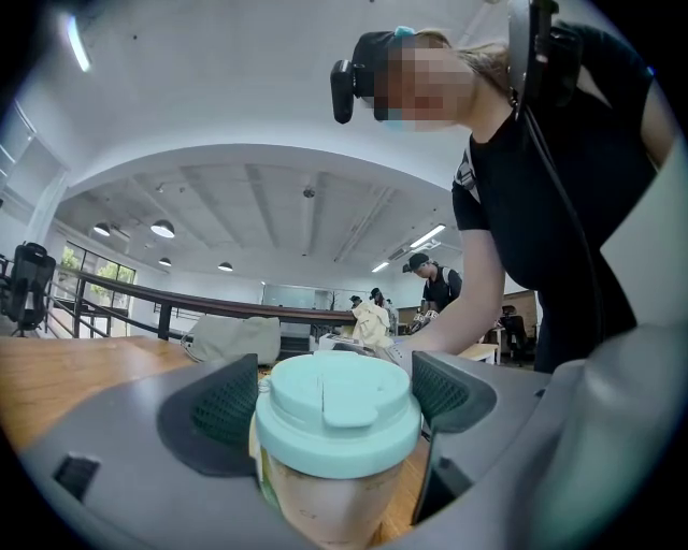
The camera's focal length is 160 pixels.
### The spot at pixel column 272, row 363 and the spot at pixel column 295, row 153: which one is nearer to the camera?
spot at pixel column 272, row 363

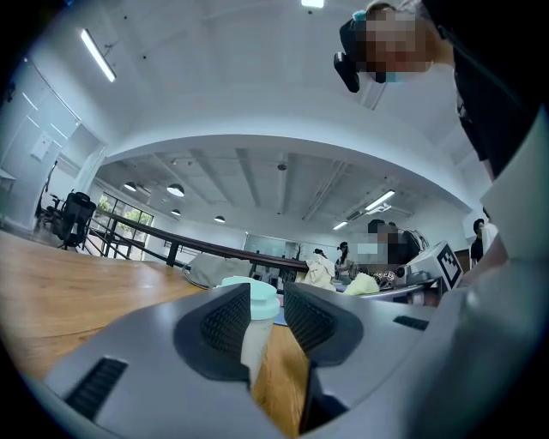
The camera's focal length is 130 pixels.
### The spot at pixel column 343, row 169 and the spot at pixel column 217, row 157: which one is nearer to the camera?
spot at pixel column 343, row 169

